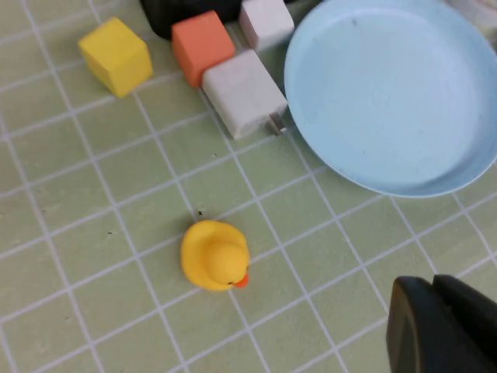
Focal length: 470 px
[request] Would you say the yellow duck is wider than 2 cm?
[reply] yep
[request] At a 3 cm opening, is the white block at column 238, row 85 narrow enough for the gripper fingers?
[reply] nope
[request] To place the yellow duck at the orange block at column 203, row 44, would a person move it down or up in the picture?
[reply] up
[request] with the white block at column 238, row 85 as reference, is the yellow duck up or down in the image
[reply] down
[request] Would the orange block at column 203, row 44 turn out narrow enough for fingers spreading to 3 cm?
[reply] nope
